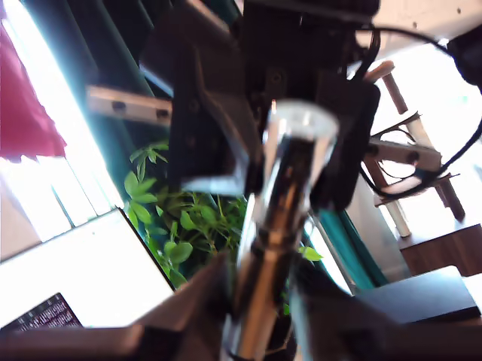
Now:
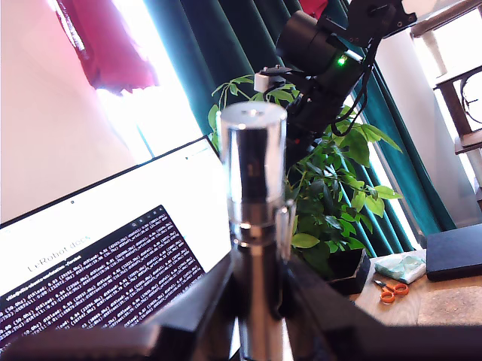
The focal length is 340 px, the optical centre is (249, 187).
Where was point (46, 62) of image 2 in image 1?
out of view
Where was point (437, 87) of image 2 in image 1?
hidden
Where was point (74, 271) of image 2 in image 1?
out of view
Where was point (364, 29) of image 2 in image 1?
moved
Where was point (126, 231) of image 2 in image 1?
[10, 329]
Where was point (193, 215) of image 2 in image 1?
[100, 300]
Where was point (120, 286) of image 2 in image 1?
out of view
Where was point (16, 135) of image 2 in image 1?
out of view
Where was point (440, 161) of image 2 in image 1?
[364, 213]
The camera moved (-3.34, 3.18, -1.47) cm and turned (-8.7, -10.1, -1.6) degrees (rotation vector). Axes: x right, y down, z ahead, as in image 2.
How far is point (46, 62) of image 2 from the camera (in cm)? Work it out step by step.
Match in image 1: out of view, so can't triangulate
Depth ≈ 54.2 cm
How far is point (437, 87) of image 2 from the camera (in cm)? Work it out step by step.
Match in image 1: hidden, so can't triangulate
Depth ≈ 214.0 cm
